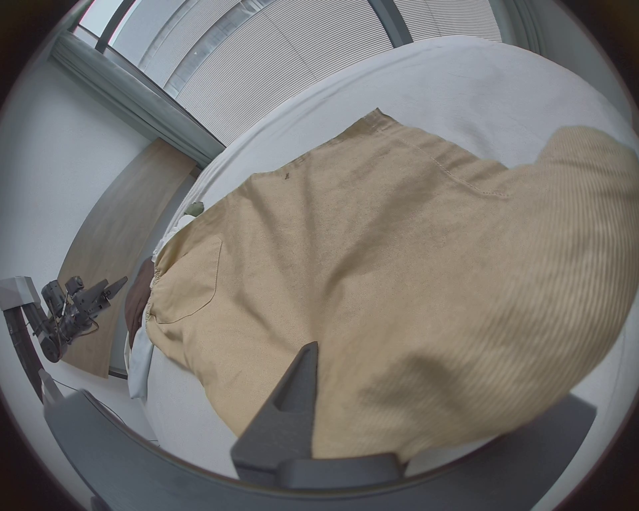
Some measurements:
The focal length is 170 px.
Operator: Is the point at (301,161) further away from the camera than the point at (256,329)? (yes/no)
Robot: Yes
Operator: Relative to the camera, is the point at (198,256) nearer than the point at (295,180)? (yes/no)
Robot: No
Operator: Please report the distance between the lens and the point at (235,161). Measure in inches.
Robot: 19.0 inches
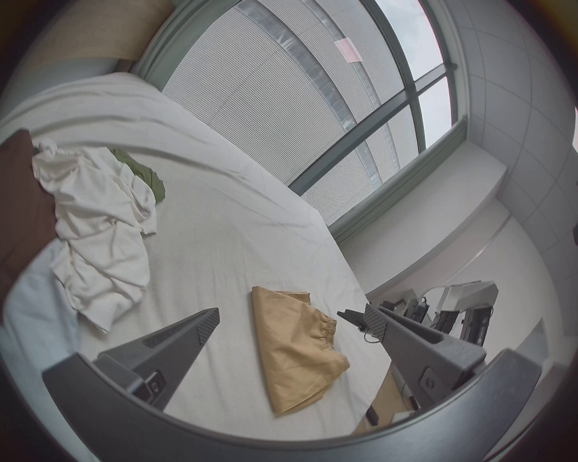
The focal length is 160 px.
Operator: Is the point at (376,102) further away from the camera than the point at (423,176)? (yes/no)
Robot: No
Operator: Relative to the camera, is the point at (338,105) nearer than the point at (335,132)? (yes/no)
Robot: Yes
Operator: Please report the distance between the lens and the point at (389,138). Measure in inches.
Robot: 49.6 inches
